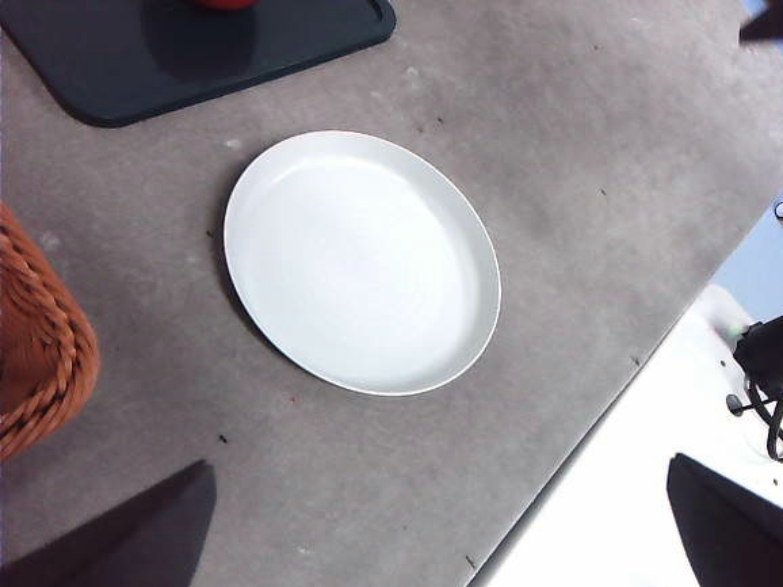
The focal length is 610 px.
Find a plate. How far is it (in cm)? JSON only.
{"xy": [362, 258], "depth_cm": 40.5}
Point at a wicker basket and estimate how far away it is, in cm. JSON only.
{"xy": [49, 353], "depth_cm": 25.4}
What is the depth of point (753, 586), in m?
0.093
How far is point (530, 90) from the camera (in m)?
0.564
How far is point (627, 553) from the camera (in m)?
0.420
